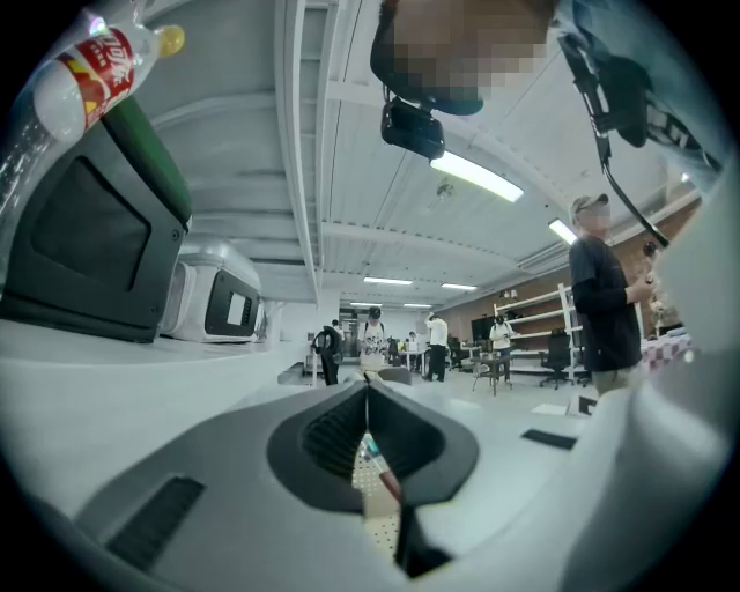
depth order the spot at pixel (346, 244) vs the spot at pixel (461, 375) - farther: The spot at pixel (461, 375)
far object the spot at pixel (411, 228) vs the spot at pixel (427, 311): The spot at pixel (427, 311)
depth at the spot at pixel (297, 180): 0.35 m
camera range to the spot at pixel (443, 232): 2.91 m
